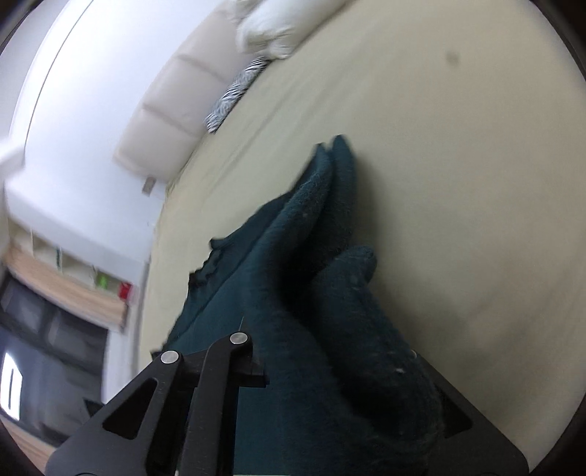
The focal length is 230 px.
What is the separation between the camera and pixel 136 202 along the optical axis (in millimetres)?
1829

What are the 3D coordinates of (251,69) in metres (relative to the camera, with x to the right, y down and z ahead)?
(-0.214, -0.969, 1.016)

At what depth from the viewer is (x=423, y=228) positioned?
0.354ft

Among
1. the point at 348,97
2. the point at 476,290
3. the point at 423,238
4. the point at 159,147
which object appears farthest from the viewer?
the point at 159,147

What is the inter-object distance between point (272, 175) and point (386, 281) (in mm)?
202

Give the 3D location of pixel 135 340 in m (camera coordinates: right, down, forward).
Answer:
(-1.084, 0.700, 1.235)

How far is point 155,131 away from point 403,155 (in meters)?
1.831

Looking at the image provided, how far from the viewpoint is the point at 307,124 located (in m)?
0.266

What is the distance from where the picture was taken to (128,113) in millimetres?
1351

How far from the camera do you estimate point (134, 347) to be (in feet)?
3.903

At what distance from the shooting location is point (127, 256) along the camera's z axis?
72.16 inches

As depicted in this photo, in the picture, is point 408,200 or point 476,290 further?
point 408,200

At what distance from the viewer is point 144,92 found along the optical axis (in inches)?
50.81

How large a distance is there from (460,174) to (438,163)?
0.018 meters

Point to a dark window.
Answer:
[47, 304]

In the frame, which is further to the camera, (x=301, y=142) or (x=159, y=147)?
(x=159, y=147)

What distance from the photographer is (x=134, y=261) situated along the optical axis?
6.091 ft

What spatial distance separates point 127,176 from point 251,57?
4.885 ft
